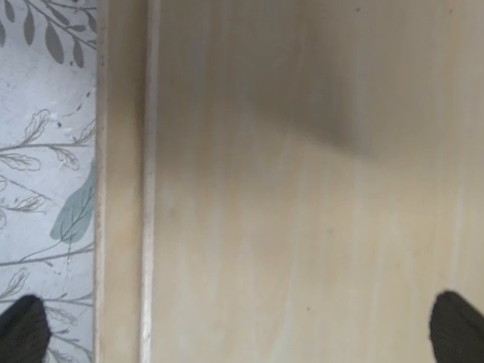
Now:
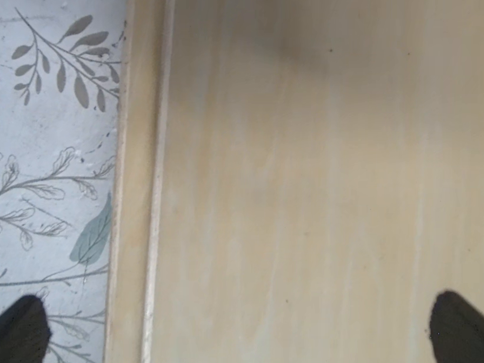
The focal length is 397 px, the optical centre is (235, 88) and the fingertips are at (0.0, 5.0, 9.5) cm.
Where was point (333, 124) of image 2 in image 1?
[361, 101]
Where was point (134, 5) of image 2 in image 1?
out of view
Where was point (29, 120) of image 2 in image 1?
out of view
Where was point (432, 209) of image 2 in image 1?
[473, 193]
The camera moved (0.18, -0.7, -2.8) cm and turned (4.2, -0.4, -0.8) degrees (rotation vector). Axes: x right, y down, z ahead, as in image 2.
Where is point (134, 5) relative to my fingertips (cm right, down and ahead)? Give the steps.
Same point in image 1: out of view, so can't triangulate
Depth ≈ 13.9 cm
Right of the camera ≈ -3.5 cm
Down from the camera ≈ -2.7 cm
From the fingertips = (right, down, depth) - fingertips = (-3.5, -2.7, 13.9) - (0.0, 5.0, 9.5) = (-3.5, -7.7, 4.4) cm
Would the fingertips close on that exact spot? no
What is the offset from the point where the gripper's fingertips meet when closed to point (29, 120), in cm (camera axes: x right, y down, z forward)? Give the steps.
Same point in image 1: out of view, so can't triangulate
Depth ≈ 18.2 cm
Right of the camera = (x - centre x) · depth / focal length = (29 - 235) · 18.2 / 397 = -9.4 cm
Down from the camera = (y - centre y) · depth / focal length = (120 - 88) · 18.2 / 397 = 1.5 cm
From the fingertips = (right, down, depth) - fingertips = (-9.4, 1.5, 18.2) - (0.0, 5.0, 9.5) = (-9.4, -3.5, 8.7) cm
Would the fingertips close on that exact spot? no
